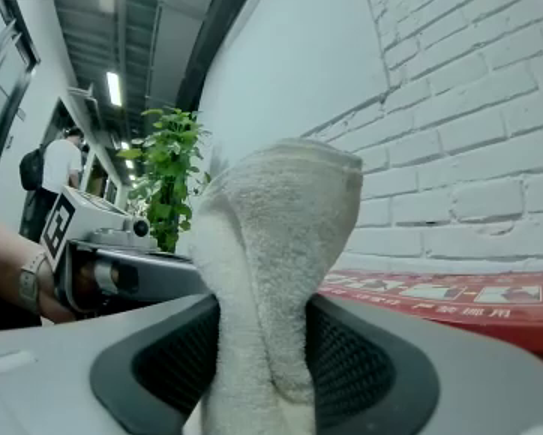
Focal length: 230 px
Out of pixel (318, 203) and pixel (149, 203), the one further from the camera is pixel (149, 203).
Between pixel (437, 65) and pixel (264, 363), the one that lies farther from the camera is pixel (437, 65).
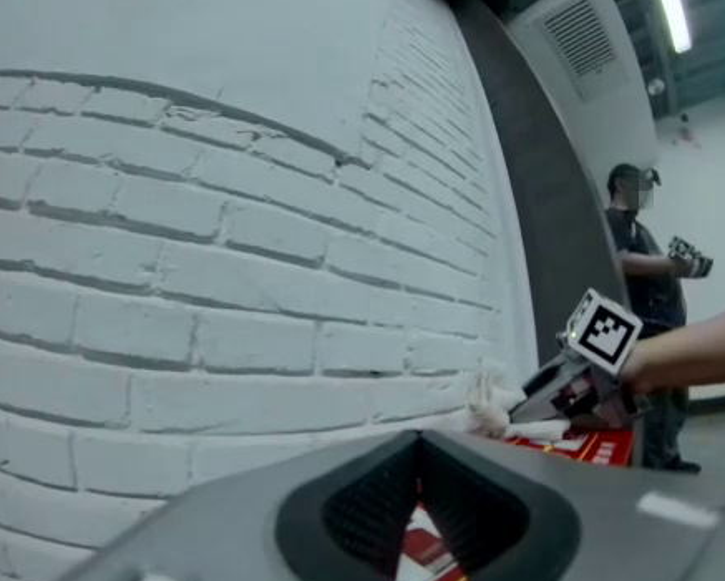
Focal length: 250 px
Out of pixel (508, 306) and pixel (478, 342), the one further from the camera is pixel (508, 306).
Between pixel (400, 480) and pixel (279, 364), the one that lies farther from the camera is pixel (279, 364).
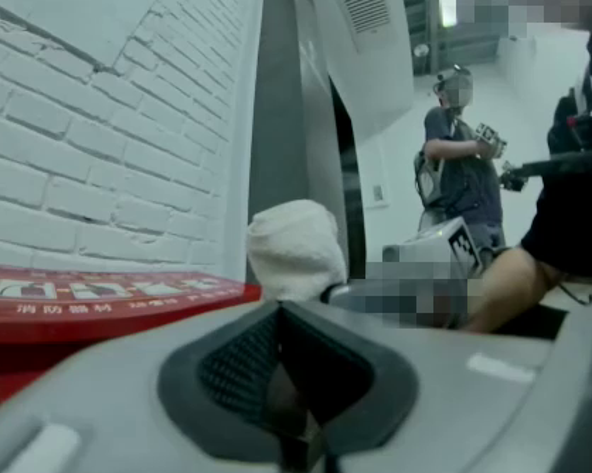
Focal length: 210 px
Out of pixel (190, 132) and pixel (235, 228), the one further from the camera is pixel (235, 228).
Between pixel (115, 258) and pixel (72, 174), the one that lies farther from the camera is pixel (115, 258).
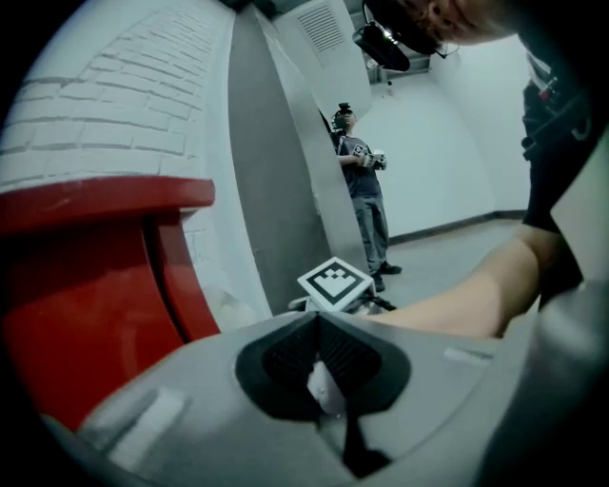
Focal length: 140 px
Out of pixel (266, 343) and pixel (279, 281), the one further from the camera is pixel (279, 281).
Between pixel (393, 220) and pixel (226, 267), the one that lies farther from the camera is pixel (393, 220).
